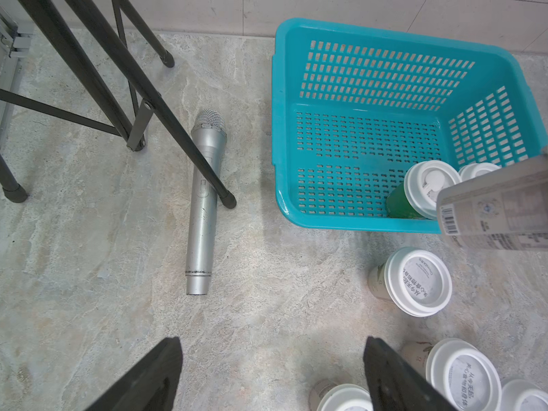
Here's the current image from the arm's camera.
For a narrow frame that holds only half the photo, left or right, which half should go in so the lone yogurt cup is excluded?
Answer:
left
If the lone yogurt cup stays put and the microphone is nudged so they separate, which way is the microphone nudged, right or left, as the camera sees it?
Answer:
left
Which direction in the camera image, right or left, would you advise sending the gripper so it ends up nearer the microphone?
Answer:
left
